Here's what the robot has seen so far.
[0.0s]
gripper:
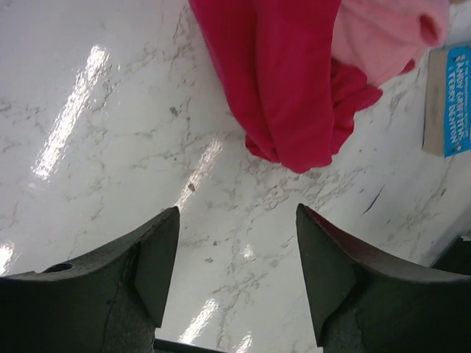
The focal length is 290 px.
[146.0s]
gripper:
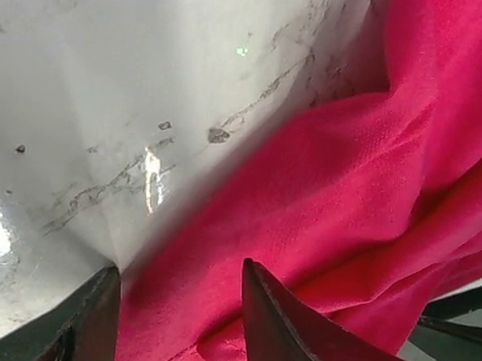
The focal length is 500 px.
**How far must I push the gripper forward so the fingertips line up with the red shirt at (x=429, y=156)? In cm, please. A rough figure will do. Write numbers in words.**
two centimetres

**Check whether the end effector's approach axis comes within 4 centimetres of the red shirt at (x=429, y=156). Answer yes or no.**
no

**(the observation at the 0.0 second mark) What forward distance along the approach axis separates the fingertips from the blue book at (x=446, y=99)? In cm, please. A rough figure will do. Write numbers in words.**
twenty-one centimetres

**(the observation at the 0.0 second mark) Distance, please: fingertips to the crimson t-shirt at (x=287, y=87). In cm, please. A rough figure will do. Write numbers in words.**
fourteen centimetres

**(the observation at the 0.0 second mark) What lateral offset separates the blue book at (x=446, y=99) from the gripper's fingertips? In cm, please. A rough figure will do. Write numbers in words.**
right by twenty-five centimetres

